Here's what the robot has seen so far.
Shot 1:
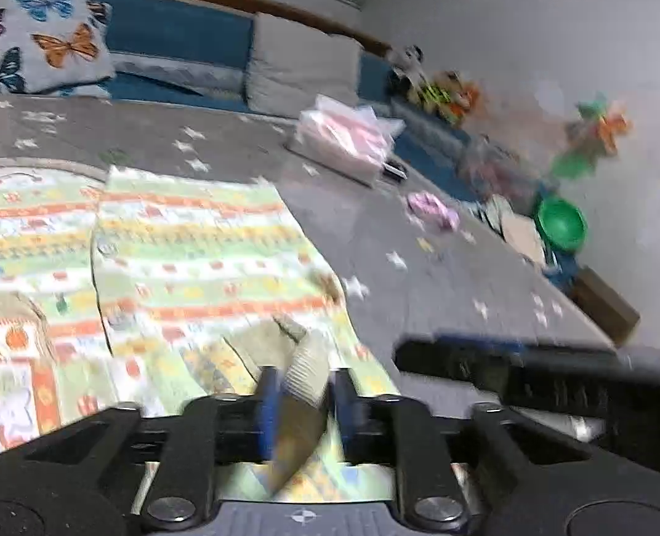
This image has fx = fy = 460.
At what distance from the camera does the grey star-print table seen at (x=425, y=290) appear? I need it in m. 0.42 m.
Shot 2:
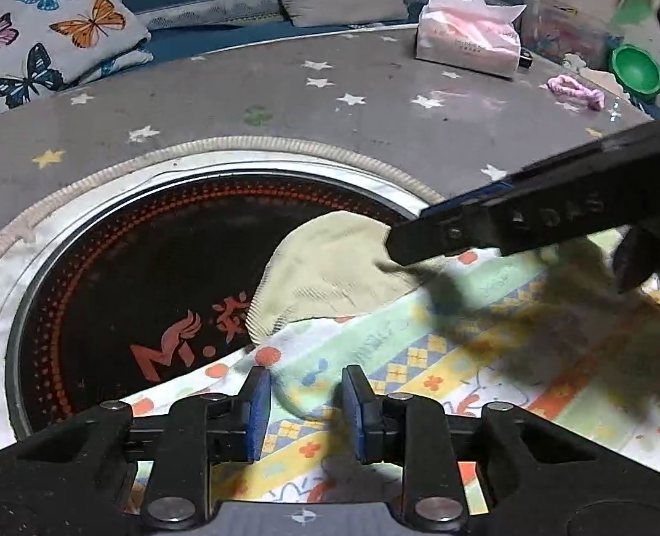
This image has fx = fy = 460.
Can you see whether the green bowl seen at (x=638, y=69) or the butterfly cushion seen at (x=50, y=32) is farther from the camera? The green bowl.
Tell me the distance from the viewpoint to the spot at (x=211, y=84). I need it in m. 0.39 m.
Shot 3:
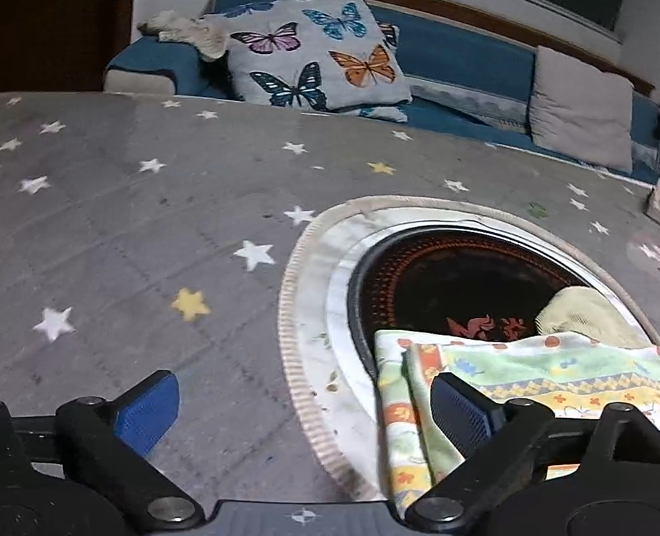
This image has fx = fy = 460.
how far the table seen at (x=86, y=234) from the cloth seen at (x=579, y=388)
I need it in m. 0.32 m.
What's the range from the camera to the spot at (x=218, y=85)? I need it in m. 1.37 m.
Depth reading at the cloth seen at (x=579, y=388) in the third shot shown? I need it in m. 0.23 m.
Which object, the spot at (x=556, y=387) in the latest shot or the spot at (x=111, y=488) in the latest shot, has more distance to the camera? The spot at (x=556, y=387) in the latest shot.
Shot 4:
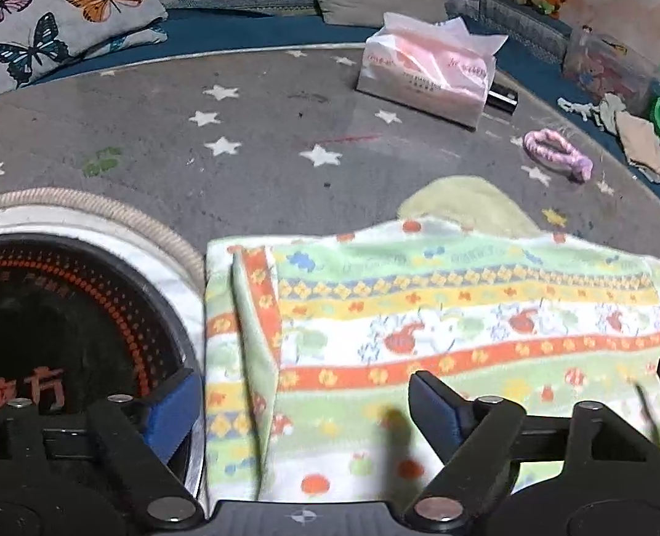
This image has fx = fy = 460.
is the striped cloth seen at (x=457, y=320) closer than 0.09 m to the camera No.
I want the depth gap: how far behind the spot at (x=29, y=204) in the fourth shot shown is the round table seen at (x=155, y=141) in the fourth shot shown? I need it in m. 0.06 m.
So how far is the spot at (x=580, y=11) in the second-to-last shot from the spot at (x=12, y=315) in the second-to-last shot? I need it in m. 3.25 m.
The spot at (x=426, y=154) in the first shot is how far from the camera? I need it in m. 2.17 m.
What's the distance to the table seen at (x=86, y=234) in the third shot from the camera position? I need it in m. 0.27 m.
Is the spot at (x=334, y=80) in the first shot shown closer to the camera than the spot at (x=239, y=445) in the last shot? No.
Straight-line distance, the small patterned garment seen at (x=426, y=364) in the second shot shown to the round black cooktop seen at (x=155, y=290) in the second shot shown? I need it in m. 0.13 m.
